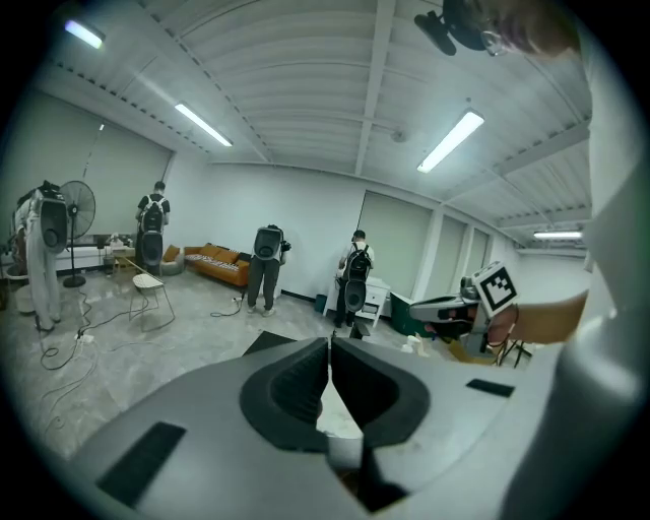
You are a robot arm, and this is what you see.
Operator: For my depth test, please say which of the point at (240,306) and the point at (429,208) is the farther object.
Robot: point at (429,208)
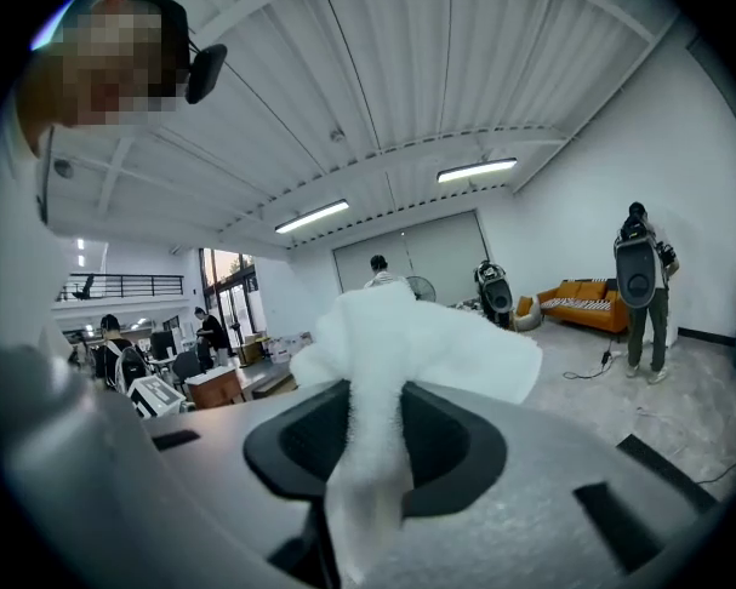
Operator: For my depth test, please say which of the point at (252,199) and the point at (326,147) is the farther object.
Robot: point at (252,199)
